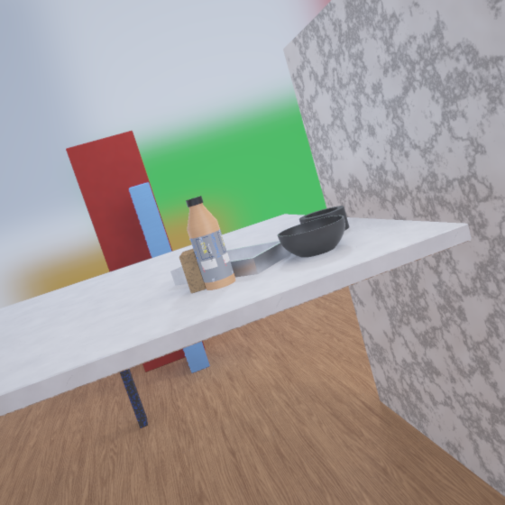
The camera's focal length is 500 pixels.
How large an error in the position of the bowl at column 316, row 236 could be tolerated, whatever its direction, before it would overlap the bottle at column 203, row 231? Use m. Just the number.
0.101
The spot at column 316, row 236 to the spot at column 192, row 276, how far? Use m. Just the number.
0.237
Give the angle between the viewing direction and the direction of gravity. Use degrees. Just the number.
81
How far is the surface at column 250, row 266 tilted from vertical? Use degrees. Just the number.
1
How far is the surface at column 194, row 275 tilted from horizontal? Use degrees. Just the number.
90
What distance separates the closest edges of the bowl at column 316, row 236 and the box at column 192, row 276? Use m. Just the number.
0.156
